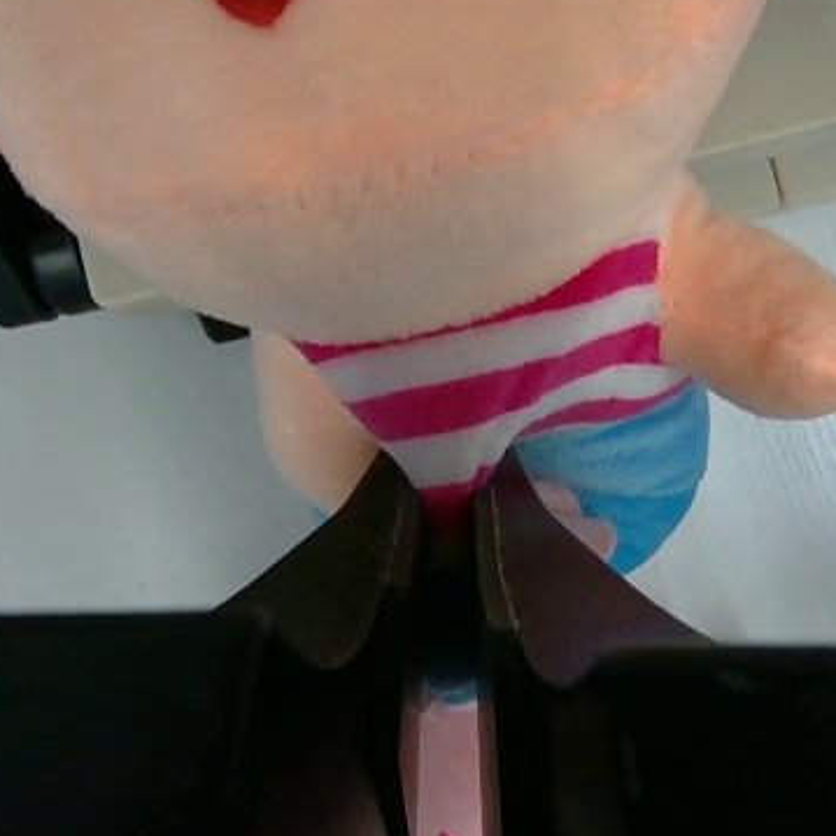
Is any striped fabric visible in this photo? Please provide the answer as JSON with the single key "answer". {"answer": "yes"}
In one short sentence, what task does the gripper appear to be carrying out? The gripper appears to be picking up or moving a plush toy.
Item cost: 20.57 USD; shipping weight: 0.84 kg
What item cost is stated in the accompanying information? 20.57 USD
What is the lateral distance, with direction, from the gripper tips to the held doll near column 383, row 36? 0.2in left
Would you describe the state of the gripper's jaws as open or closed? Closed on an object
